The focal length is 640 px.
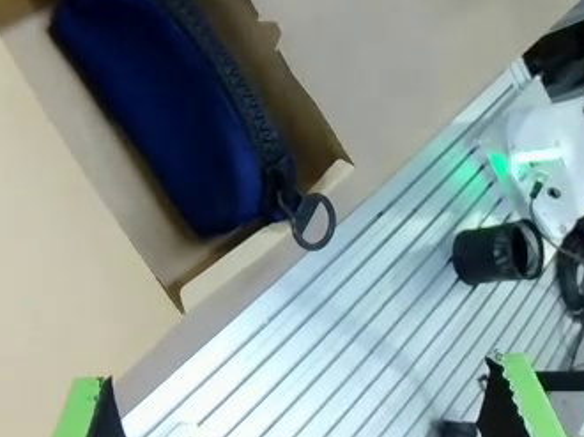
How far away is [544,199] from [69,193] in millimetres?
796

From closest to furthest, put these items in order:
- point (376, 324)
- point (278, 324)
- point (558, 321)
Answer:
point (278, 324) → point (376, 324) → point (558, 321)

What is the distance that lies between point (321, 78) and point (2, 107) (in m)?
0.326

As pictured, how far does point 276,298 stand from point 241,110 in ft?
1.047

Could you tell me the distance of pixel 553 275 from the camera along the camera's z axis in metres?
1.023

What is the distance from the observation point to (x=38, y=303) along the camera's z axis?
1.090 ft

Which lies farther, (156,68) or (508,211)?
(508,211)

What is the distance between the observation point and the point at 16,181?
33.5 centimetres

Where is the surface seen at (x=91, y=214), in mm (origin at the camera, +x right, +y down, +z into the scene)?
(-116, -2, 358)

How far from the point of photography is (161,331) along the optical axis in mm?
373

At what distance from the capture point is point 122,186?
18.21 inches

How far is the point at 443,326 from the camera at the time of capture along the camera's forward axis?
0.844 metres

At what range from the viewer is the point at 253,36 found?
0.471 m

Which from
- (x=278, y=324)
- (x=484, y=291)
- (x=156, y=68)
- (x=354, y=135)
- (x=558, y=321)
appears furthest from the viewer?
(x=558, y=321)

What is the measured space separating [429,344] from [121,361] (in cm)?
55.4

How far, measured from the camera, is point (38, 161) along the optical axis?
1.128ft

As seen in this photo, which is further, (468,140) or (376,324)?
(468,140)

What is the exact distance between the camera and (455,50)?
28.13 inches

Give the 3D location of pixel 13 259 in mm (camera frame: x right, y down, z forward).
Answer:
(-152, 22, 328)

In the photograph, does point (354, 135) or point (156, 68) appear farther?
point (354, 135)

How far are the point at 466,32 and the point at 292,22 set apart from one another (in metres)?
0.262

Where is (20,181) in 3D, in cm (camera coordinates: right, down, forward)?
(-15.1, -2.1, 33.6)

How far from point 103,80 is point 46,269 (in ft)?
0.556
